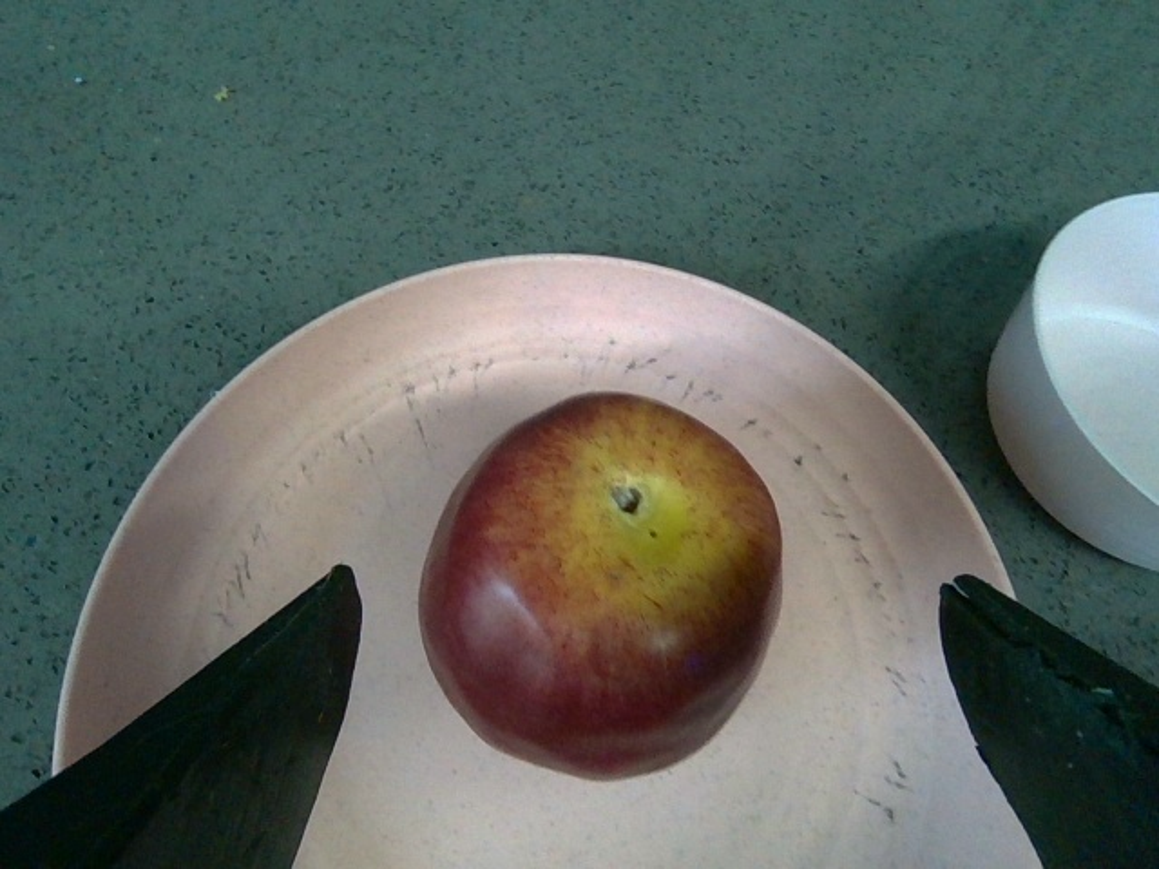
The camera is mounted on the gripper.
Edge to edge, how wide is the apple? A rough figure will do. Reply in plain English.
7 cm or so.

Estimate the true distance between the apple at column 602, row 587 and the bowl at column 1076, row 334. A rough figure will do. Reply in plain English.
Estimated: 21 cm.

Give me the depth of the bowl at column 1076, row 334. A rough figure will do. Reply in plain English.
Its depth is about 24 cm.

